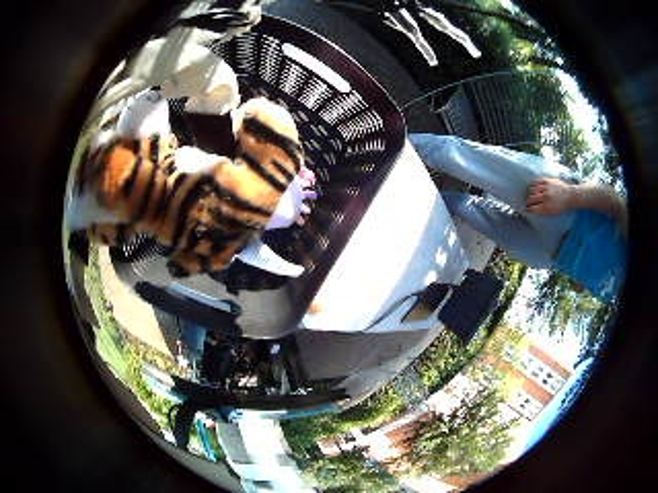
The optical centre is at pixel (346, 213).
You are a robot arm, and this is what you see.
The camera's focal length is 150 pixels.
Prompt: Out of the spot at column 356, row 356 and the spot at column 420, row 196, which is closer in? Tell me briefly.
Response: The closer one is the spot at column 420, row 196.

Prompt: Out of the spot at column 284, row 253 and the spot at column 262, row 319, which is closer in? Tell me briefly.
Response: The closer one is the spot at column 262, row 319.

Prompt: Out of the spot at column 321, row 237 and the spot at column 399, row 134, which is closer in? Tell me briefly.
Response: The closer one is the spot at column 399, row 134.

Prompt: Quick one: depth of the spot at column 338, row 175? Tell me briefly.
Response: It's roughly 25.3cm from the lens.

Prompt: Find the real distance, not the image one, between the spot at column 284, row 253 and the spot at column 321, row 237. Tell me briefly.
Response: The distance is about 11.1cm.

